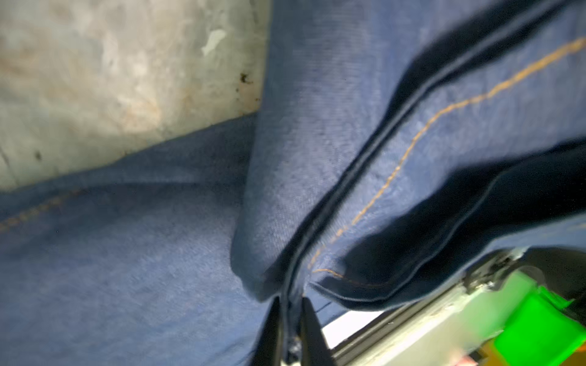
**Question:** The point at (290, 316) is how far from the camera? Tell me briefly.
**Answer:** 85 millimetres or so.

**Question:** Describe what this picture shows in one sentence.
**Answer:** A close-up of blue denim fabric with orange stitching lies in folds on a worn, pale surface, with dark gripper tips at the bottom edge and a bright green object in the lower right corner.

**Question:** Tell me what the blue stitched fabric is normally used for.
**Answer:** Denim like this is normally used for making clothes such as jeans.

